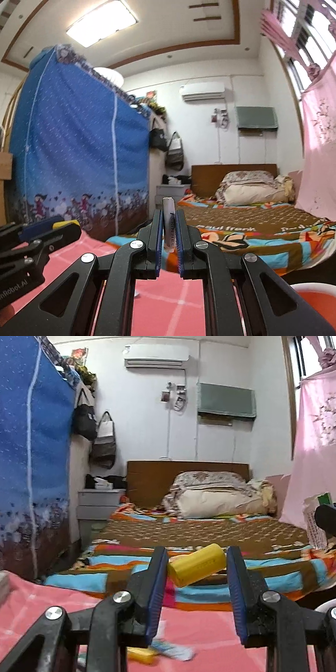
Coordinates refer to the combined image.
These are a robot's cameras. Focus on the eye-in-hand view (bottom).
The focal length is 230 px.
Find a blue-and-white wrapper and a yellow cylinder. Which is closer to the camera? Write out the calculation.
Blue-and-white wrapper: at (173, 649), depth ≈ 22.1 cm
Yellow cylinder: at (198, 565), depth ≈ 11.1 cm
Compare the depths: 11.1 < 22.1
Answer: yellow cylinder
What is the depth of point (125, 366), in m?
2.41
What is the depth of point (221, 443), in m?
2.67
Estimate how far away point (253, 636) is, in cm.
6.5
